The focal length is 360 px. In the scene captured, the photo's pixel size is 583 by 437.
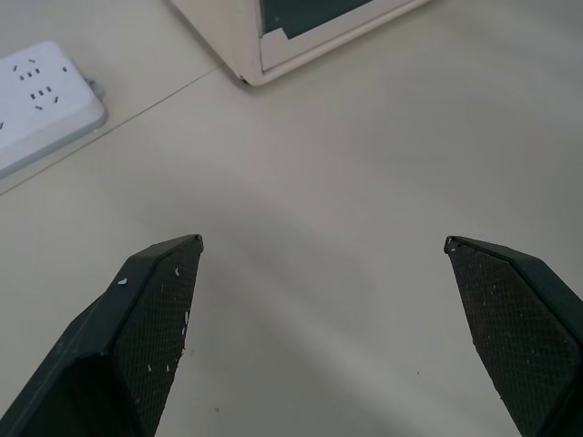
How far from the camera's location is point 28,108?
0.28 meters

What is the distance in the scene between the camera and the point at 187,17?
30.9 cm

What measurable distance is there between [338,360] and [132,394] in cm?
14.3

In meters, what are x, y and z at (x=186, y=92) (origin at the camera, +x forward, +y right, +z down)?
(0.306, -0.088, -0.109)

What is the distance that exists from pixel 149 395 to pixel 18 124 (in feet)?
0.95

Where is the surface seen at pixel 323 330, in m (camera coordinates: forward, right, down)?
(0.198, 0.019, 0.060)

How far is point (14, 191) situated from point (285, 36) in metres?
0.23

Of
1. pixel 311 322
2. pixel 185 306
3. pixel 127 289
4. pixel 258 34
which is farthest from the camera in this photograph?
pixel 258 34

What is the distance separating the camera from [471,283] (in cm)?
8.8

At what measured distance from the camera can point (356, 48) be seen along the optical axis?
12.58 inches

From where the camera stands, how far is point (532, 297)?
2.63 inches

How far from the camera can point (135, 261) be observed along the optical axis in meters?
0.08

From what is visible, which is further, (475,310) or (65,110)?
(65,110)

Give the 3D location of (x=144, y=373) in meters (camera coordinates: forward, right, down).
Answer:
(0.065, -0.027, 0.028)

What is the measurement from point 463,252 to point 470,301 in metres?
0.01

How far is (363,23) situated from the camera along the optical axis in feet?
0.96

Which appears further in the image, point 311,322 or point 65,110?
point 65,110

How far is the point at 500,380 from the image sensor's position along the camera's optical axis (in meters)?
0.08

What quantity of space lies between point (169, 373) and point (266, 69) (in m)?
0.26

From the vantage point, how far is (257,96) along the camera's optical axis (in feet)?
0.98

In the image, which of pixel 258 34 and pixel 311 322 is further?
pixel 258 34

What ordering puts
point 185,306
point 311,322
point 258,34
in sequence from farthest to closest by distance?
point 258,34 → point 311,322 → point 185,306
